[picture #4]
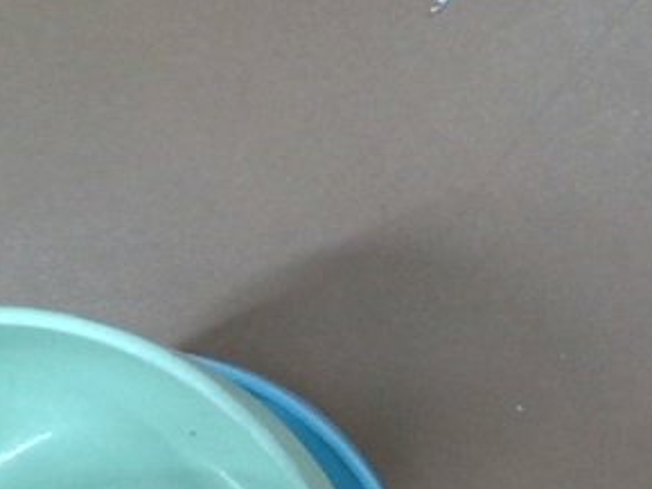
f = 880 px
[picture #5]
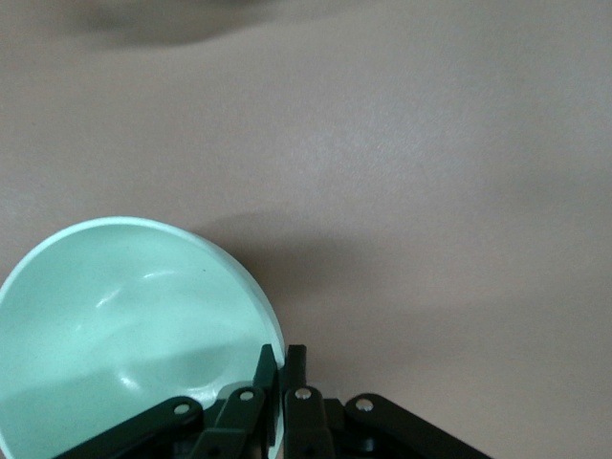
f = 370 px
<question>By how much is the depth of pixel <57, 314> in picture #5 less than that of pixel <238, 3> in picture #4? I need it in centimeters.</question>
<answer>7.7cm</answer>
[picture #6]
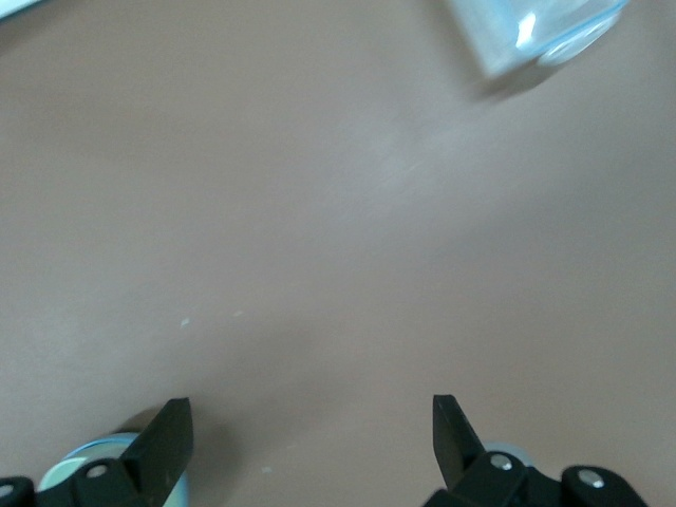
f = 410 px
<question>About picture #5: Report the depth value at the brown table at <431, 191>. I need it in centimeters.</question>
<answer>~19.7cm</answer>
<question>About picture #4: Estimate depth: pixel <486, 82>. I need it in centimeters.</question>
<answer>~23.4cm</answer>
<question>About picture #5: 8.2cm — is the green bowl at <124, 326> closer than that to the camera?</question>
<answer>no</answer>
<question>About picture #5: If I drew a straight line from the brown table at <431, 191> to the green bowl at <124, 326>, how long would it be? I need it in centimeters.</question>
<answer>~17.6cm</answer>
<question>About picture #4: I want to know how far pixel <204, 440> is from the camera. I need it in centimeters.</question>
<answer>~18.9cm</answer>
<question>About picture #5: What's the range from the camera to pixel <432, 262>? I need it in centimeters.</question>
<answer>~20.1cm</answer>
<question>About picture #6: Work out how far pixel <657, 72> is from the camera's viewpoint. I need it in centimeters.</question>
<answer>~47.7cm</answer>
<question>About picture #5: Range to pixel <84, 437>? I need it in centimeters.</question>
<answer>~17.1cm</answer>
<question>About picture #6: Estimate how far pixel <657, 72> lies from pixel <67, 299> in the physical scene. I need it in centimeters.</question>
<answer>~72.6cm</answer>
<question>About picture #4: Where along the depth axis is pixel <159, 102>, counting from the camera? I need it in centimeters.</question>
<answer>~25.2cm</answer>
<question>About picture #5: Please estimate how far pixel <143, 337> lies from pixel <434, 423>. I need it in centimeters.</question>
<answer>~16.7cm</answer>
